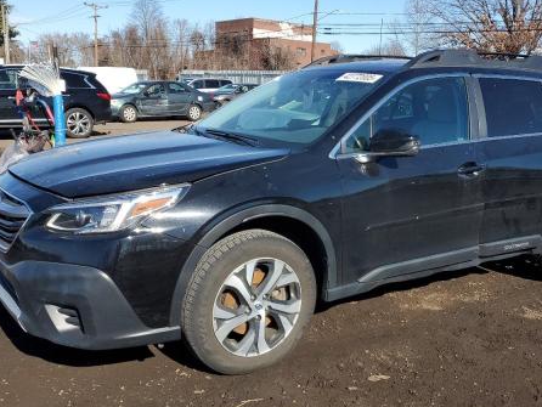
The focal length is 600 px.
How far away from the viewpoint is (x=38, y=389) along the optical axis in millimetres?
3270

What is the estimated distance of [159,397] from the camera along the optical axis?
3.19 m

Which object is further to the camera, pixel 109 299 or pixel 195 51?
pixel 195 51

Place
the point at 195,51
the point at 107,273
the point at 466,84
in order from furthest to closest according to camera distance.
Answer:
the point at 195,51, the point at 466,84, the point at 107,273

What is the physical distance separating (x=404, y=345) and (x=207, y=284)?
145cm

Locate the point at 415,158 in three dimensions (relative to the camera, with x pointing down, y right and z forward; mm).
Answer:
(-291, 933, 3856)

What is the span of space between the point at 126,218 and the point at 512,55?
11.4ft

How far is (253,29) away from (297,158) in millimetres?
72825

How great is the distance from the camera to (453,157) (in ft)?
13.3

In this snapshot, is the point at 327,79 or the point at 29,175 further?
the point at 327,79

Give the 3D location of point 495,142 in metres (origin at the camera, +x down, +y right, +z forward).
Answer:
(-0.44, 1.63, 4.28)

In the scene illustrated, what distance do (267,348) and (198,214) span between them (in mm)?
906

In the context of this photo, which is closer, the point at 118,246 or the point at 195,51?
the point at 118,246

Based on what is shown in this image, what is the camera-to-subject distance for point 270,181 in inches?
132

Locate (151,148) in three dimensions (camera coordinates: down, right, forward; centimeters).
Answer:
(-34, -74, 383)

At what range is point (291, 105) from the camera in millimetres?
4305

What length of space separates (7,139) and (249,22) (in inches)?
2430

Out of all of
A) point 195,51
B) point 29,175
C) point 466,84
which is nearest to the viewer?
point 29,175

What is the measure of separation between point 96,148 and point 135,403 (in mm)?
1659

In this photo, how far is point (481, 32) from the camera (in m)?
39.6

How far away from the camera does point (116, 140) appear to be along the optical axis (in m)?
4.32

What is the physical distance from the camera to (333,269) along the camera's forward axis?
3.60 m

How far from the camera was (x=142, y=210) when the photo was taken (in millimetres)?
3042
